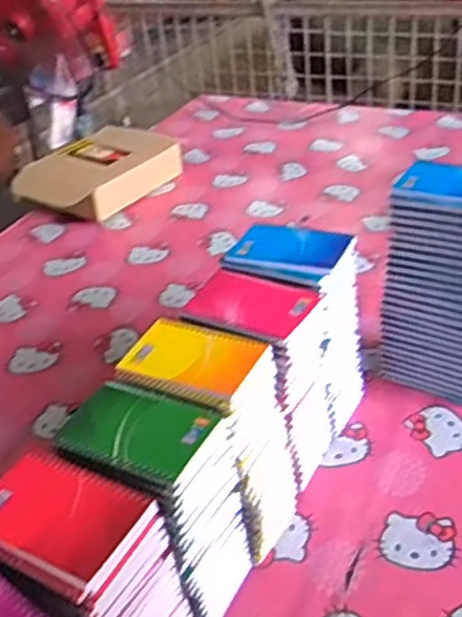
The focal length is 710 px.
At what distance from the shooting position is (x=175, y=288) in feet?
4.173

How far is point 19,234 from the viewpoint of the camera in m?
1.539

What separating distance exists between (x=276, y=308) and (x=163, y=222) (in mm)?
813

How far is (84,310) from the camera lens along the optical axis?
126.0 centimetres

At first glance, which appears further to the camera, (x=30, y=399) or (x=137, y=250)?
(x=137, y=250)

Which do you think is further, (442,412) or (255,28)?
(255,28)

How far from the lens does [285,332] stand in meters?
0.719

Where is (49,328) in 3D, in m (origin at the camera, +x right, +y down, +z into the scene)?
(-0.308, 0.035, 1.227)

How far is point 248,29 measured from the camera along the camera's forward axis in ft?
6.584

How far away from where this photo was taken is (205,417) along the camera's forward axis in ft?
2.050

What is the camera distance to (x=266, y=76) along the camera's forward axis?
208.9 centimetres

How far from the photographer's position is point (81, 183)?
1.564 metres

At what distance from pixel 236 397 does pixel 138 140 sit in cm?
112.2

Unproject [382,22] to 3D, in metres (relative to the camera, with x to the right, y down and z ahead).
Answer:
(0.392, -0.736, 1.848)

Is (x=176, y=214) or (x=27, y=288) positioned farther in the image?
(x=176, y=214)

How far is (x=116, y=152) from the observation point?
163.5 cm

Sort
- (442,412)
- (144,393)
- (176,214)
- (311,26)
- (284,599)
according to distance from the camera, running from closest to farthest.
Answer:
(144,393), (284,599), (442,412), (176,214), (311,26)

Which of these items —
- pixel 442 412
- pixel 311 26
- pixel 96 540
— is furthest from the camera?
pixel 311 26

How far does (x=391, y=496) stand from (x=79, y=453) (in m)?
0.412

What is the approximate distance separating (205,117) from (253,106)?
0.160 meters

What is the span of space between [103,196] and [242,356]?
0.944 meters

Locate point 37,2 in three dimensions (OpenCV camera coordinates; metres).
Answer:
(-0.512, -0.809, 1.952)

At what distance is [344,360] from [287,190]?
764 mm
